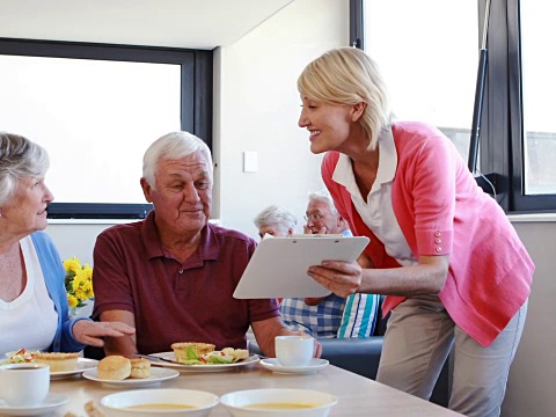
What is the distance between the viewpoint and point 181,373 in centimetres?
167

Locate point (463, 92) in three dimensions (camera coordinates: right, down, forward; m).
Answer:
(0.83, -0.52, 3.84)

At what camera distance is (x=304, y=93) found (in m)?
2.08

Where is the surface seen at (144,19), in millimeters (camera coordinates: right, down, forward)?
(-624, -884, 3920)

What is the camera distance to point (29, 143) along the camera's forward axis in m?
2.04

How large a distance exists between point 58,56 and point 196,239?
2688mm

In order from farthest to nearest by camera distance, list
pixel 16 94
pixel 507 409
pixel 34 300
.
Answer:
pixel 16 94, pixel 507 409, pixel 34 300

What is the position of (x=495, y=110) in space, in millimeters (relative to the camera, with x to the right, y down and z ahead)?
(879, -396, 3464)

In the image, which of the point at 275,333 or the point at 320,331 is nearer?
the point at 275,333

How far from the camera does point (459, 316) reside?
2052 mm

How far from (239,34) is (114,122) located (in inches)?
33.6

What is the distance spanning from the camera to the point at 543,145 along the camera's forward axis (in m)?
3.24

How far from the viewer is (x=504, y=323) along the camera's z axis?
2.03m

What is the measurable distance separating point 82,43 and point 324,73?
2793 mm

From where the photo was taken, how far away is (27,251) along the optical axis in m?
2.04

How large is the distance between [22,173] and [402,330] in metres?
1.04

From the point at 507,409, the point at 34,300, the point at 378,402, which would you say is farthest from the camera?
the point at 507,409

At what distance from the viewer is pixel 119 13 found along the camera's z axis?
3787 millimetres

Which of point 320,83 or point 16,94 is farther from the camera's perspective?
point 16,94

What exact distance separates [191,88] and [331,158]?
2.54 metres

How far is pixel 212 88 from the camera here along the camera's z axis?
186 inches

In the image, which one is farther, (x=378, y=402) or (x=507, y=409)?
(x=507, y=409)

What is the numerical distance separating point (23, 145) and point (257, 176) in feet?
8.82
